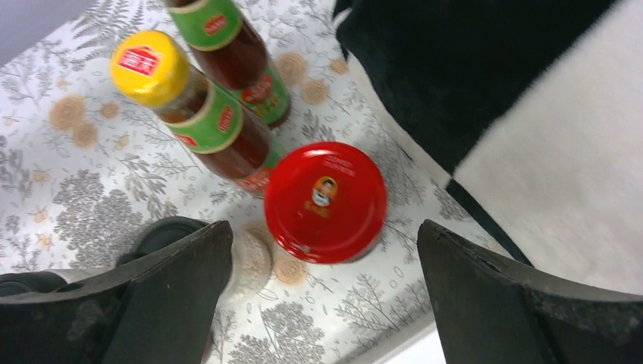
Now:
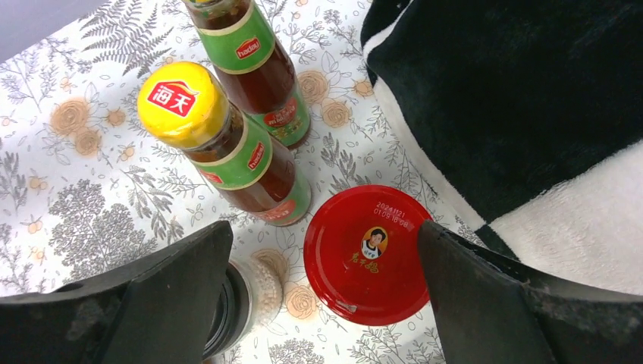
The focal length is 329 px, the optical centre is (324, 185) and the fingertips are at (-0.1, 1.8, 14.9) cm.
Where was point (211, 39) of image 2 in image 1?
[180, 17]
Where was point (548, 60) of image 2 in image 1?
[472, 8]
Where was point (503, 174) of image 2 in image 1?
[452, 122]
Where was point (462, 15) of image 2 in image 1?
out of view
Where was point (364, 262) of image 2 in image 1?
[316, 208]
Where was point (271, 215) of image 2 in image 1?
[251, 183]
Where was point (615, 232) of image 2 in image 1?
[543, 159]
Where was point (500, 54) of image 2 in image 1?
[436, 9]
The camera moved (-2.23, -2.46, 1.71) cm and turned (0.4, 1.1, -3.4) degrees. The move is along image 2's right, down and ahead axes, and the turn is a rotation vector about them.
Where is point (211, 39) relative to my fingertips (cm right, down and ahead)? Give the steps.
In image 1: (180, 17)
Lens distortion: small
With the camera's turn undone = (180, 17) rotated by (-0.4, -1.1, 3.4) degrees = (183, 10)
Disparity in y = 10 - 39 = -29 px
Pixels from centre = 10 - 185 = -175 px
Depth = (focal length * move down - pixels from centre * move ahead) / disparity = (329 * (-2.46) - (-175) * 1.71) / (-29) = (-809.34 - (-299.25)) / (-29) = -510.09 / (-29) = 17.6 cm
Right of the camera = (x - centre x) * depth / focal length = (211 - 324) * 17.6 / 329 = -6.0 cm
Down from the camera = (y - centre y) * depth / focal length = (39 - 185) * 17.6 / 329 = -7.8 cm
Offset = (right, down, depth) - fingertips = (-6.0, -7.8, 17.6) - (-0.1, 1.8, 14.9) = (-5.9, -9.6, 2.7) cm
Between the fingers? no
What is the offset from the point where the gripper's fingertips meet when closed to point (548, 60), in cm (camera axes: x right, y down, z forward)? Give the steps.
In image 1: (472, 8)
Lens distortion: small
With the camera's turn undone = (472, 8) rotated by (-0.4, -1.1, 3.4) degrees = (474, 21)
Disparity in x = 474 - 548 = -74 px
Pixels from centre = 474 - 324 = 150 px
Depth = (focal length * move right - pixels from centre * move ahead) / disparity = (329 * (-2.23) - 150 * 1.71) / (-74) = (-733.67 - 256.5) / (-74) = -990.17 / (-74) = 13.4 cm
Right of the camera ~ 9.3 cm
Down from the camera ~ -5.2 cm
Offset = (right, down, depth) - fingertips = (9.3, -5.2, 13.4) - (-0.1, 1.8, 14.9) = (9.4, -7.0, -1.5) cm
Between the fingers? no
